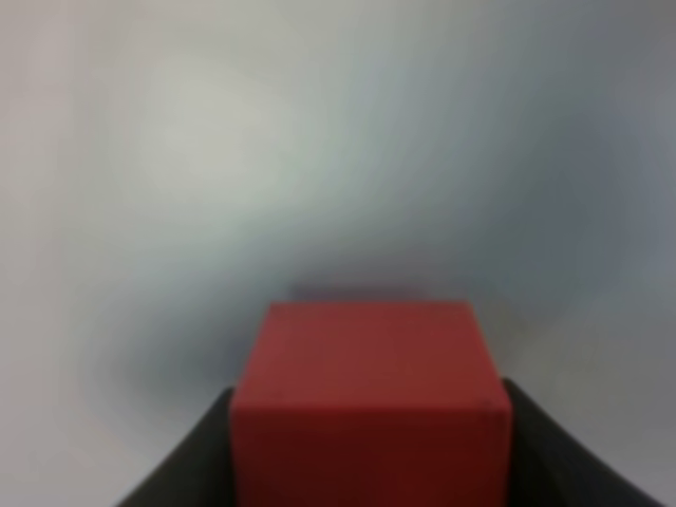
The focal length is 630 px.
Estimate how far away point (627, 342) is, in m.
0.137
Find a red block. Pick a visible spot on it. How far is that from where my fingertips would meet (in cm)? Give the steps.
Where the fingertips would meet: pixel (360, 420), depth ≈ 12.0 cm
Red block: pixel (370, 404), depth ≈ 9.9 cm
Forward = object depth − fingertip depth = 9.9 − 12.0 = -2.1 cm
Right of the fingertips ≈ 0.1 cm
Down from the fingertips ≈ -0.8 cm
Straight-line distance = √(forward² + right² + down²) = √((-2.1)² + 0.1² + (-0.8)²) = 2.2 cm
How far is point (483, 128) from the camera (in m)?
0.127
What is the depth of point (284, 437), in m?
0.100
